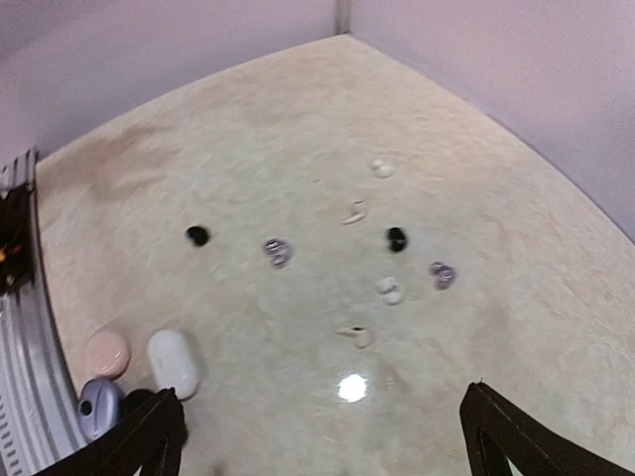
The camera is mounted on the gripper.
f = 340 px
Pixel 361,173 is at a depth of 17 inches.
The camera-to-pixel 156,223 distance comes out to 15 inches.
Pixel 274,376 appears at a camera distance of 11 inches.
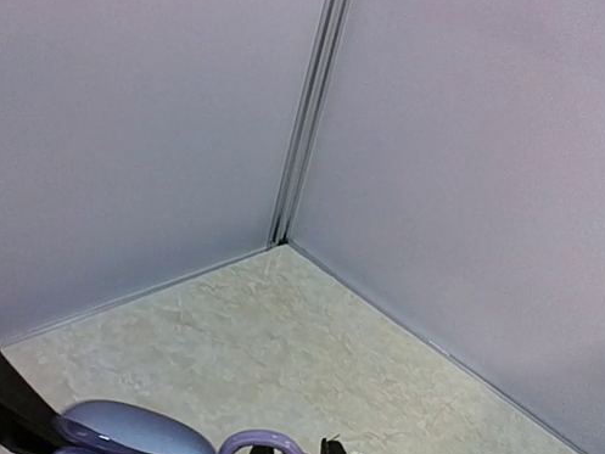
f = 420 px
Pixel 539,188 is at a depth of 20 inches.
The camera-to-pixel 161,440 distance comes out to 4 inches.
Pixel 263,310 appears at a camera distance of 25 inches.
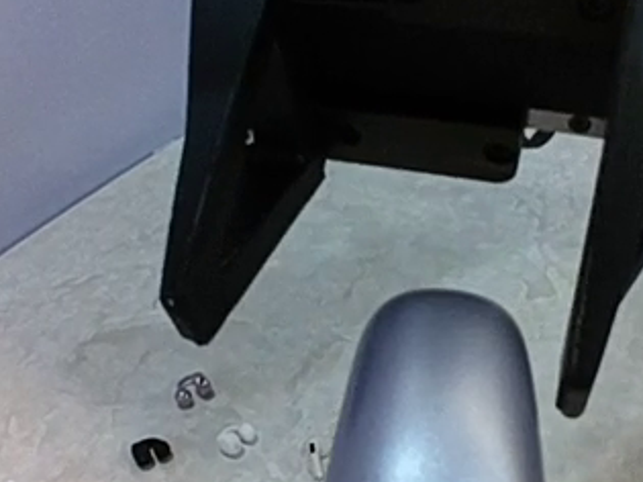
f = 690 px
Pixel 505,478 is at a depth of 3 inches.
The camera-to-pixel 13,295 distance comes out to 25 inches.
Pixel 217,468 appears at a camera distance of 18 inches.
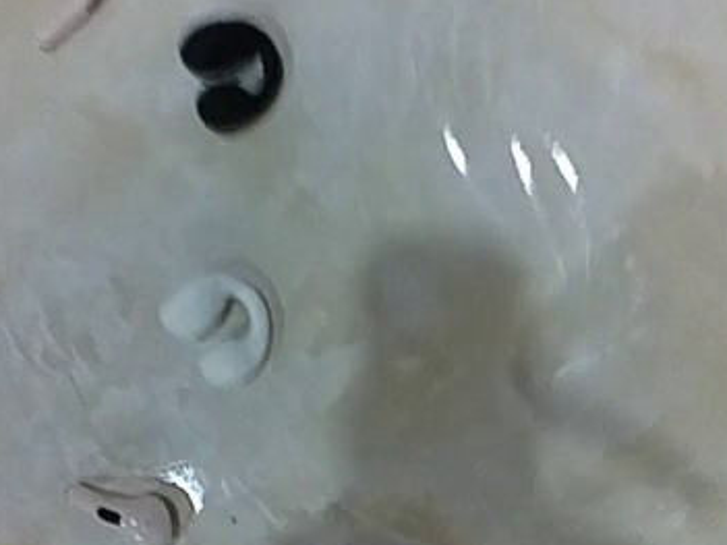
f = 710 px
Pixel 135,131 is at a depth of 7 inches.
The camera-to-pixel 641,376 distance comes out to 6 inches.
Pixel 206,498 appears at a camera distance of 7 inches.
